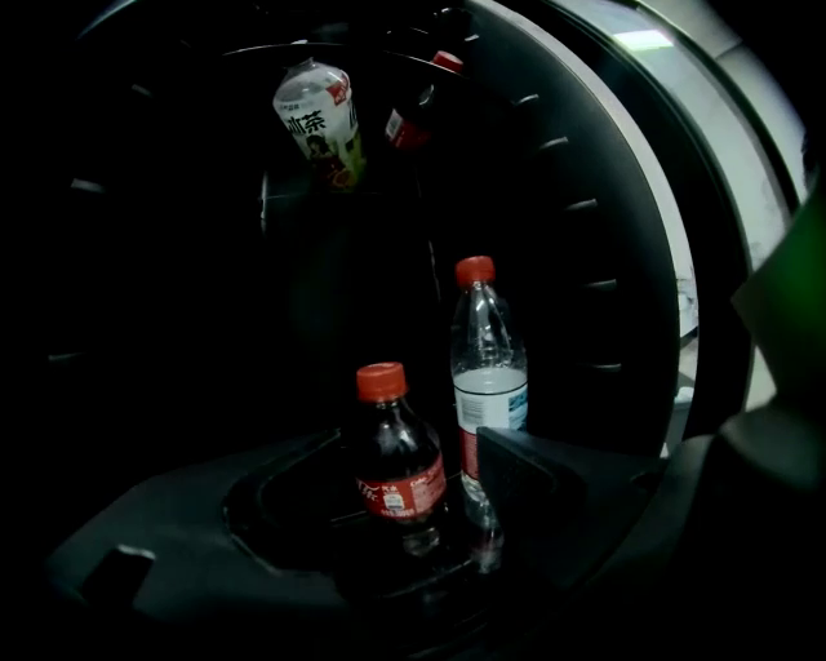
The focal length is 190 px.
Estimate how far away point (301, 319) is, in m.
0.26
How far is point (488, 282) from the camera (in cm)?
15.3
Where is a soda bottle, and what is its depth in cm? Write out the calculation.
Position in the image: (488, 363)
Edge pixels: (454, 393), (527, 388)
Size in pixels = sqrt((527 - 454)**2 + (393 - 388)**2) = 73 px
Actual size ~ 6.0 cm
Distance from the camera = focal length * actual size / size in pixels = 190 * 6.0 / 73 = 15.6 cm
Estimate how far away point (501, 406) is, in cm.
13.8
